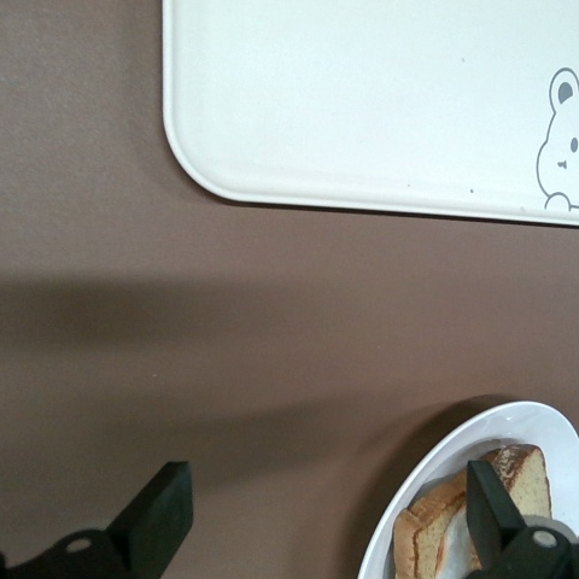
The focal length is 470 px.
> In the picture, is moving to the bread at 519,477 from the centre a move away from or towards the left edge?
away from
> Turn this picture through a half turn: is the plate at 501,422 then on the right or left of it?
left
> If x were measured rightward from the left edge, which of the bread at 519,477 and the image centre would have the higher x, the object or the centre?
the object
